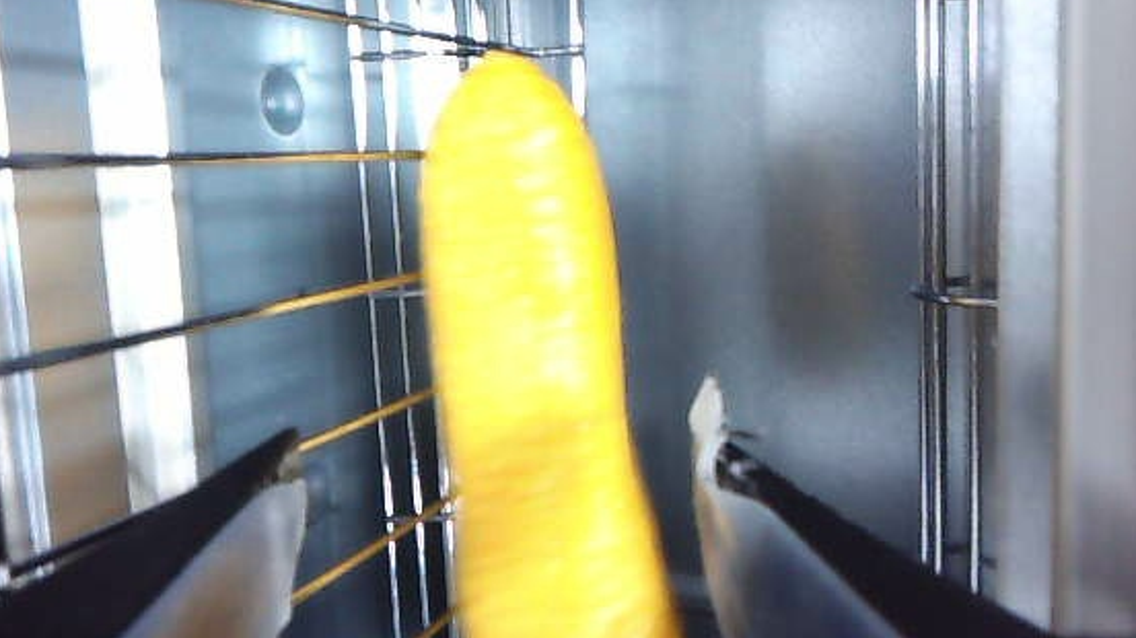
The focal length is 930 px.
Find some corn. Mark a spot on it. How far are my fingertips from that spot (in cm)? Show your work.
Where the fingertips would meet: pixel (505, 454), depth: about 13.4 cm
Corn: pixel (542, 441), depth: about 12.8 cm
Ahead = object depth - fingertip depth = 12.8 - 13.4 = -0.6 cm
Right of the fingertips: about 0.5 cm
Down from the fingertips: about -0.3 cm
Straight-line distance = sqrt(ahead^2 + right^2 + down^2) = sqrt((-0.6)^2 + 0.5^2 + (-0.3)^2) = 0.8 cm
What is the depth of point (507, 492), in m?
0.13
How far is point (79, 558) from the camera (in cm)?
9.1
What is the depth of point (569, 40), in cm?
33.8
